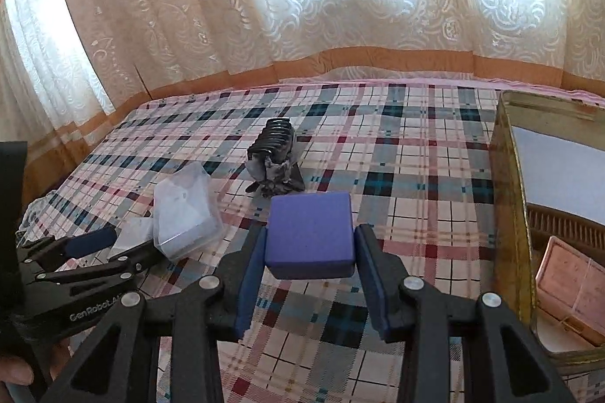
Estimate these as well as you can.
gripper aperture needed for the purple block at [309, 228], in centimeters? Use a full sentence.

To fit around the purple block at [309, 228], the fingers should spread 3.7 cm.

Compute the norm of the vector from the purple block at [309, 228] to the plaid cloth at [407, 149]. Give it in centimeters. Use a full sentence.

A string stretched from the purple block at [309, 228] to the plaid cloth at [407, 149] would measure 14.3 cm.

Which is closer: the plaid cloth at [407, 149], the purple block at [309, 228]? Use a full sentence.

Of the plaid cloth at [407, 149] and the purple block at [309, 228], the camera is closer to the purple block.

